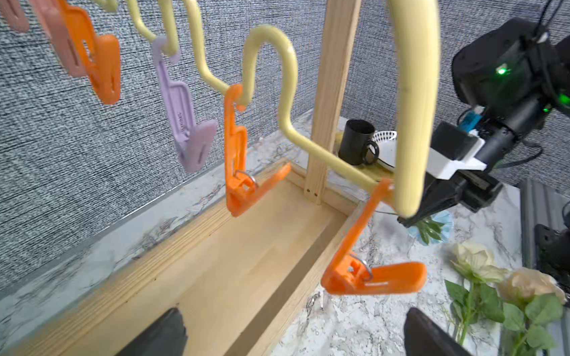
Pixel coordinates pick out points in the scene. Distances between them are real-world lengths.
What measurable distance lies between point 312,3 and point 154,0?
18.77 inches

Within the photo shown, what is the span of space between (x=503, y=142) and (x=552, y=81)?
67mm

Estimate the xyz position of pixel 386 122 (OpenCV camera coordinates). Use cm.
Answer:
(37.9, -19.1, 84.2)

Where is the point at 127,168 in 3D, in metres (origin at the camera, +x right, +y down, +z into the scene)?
(-0.328, -0.017, 0.477)

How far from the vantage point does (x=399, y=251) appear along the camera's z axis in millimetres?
447

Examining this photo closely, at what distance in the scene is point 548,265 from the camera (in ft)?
1.427

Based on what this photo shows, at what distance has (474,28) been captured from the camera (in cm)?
60.2

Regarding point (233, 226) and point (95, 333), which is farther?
point (233, 226)

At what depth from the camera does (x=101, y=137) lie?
0.425m

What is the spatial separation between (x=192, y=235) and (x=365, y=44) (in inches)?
30.84

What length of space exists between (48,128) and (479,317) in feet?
2.500

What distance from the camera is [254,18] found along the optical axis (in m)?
0.574

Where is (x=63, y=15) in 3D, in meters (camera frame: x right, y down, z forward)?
(-0.140, -0.095, 0.150)

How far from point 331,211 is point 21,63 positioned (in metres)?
0.547

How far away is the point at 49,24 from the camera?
0.151 meters

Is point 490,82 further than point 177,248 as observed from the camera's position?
No

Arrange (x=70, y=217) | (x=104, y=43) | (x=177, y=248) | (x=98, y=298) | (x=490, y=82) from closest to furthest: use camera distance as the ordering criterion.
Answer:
1. (x=104, y=43)
2. (x=490, y=82)
3. (x=98, y=298)
4. (x=177, y=248)
5. (x=70, y=217)

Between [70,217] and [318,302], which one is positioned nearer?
[318,302]

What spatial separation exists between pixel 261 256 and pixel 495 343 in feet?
1.313

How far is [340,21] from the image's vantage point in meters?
0.327

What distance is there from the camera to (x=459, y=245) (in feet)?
1.395

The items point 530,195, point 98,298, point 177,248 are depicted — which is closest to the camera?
point 98,298

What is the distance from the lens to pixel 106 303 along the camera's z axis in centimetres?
32.2
